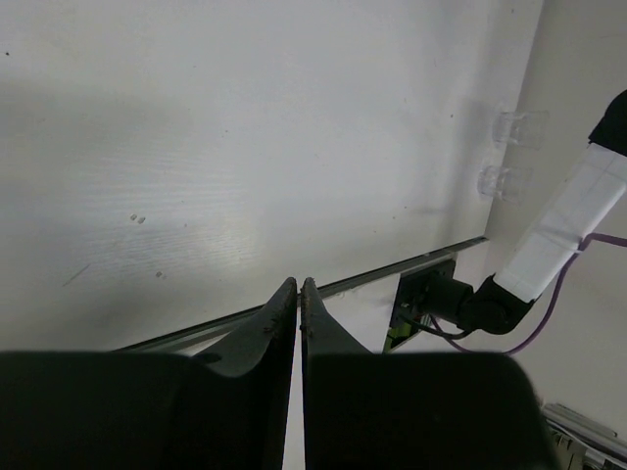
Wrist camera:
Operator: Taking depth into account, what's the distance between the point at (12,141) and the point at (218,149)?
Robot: About 0.111 m apart.
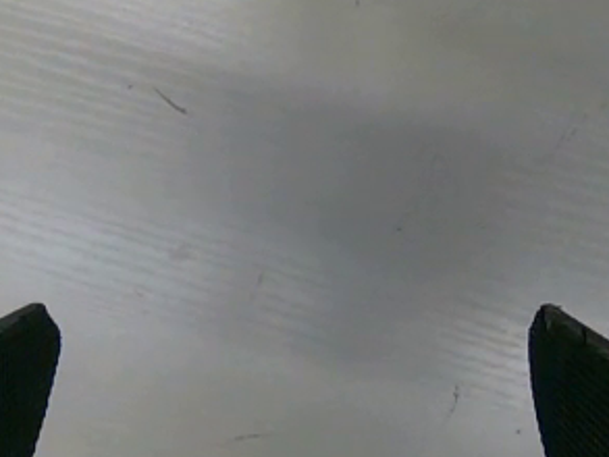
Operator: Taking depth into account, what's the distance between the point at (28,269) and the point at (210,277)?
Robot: About 0.063 m apart.
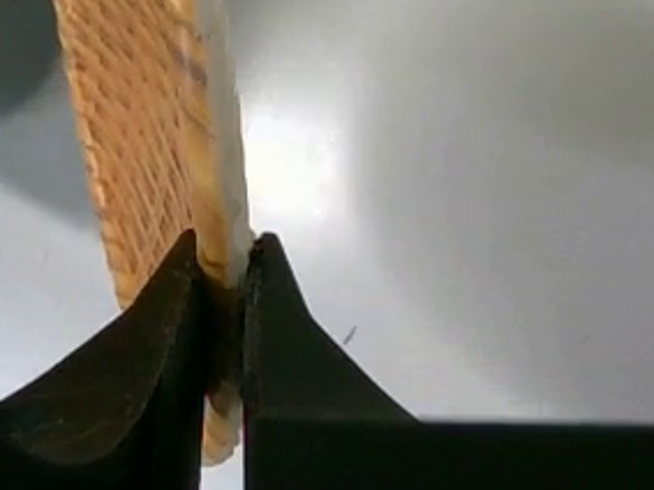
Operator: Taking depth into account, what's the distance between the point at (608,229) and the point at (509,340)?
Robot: About 0.063 m apart.
